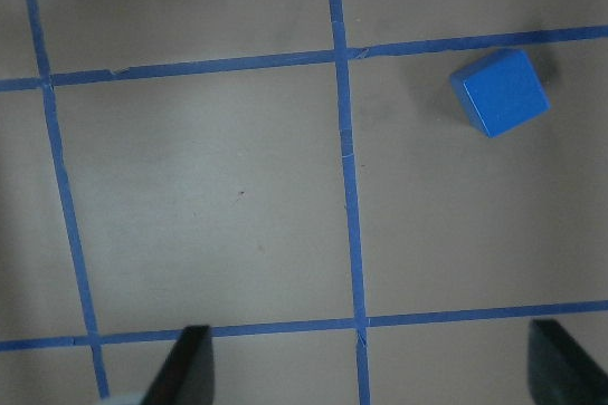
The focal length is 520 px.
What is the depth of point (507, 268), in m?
0.451
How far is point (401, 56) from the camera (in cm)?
41.7
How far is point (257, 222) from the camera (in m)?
0.448
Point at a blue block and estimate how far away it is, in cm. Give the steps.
Pixel: (499, 90)
Edge pixels: (483, 58), (516, 125)
Apparent size = √((516 − 483)² + (125 − 58)²) = 75 px
True size ≈ 5.6 cm
Distance from the camera = focal length × true size ÷ apparent size = 520 × 5.6 ÷ 75 = 38.8 cm
